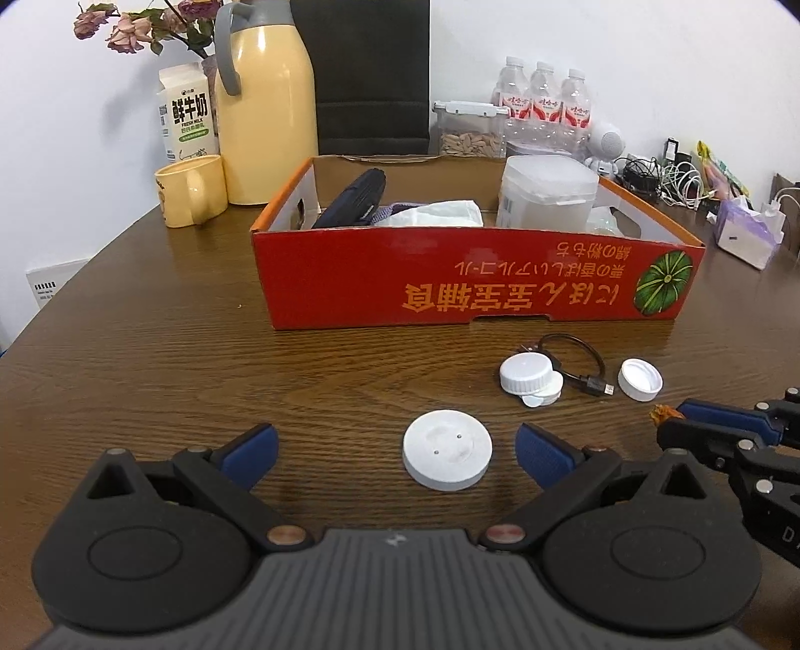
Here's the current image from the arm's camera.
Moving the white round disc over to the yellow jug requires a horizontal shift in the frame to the left.
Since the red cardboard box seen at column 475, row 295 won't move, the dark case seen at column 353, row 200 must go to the right in the image to meet it.
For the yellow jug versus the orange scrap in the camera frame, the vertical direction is up.
